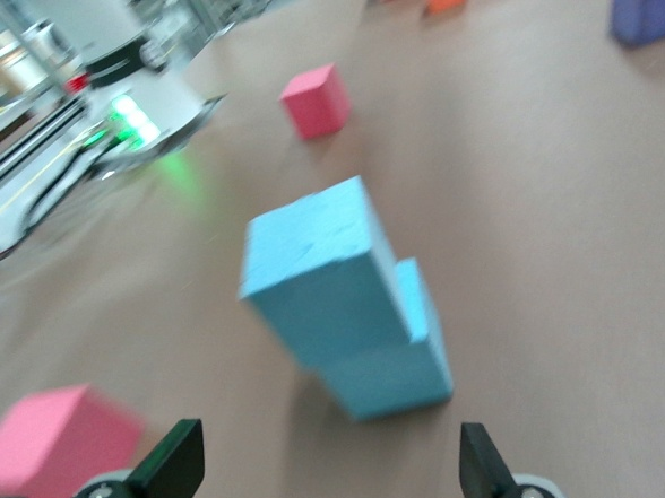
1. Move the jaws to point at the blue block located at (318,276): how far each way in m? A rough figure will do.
0.01m to the left and 0.06m up
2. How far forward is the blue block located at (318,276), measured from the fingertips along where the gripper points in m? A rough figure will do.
about 0.02m
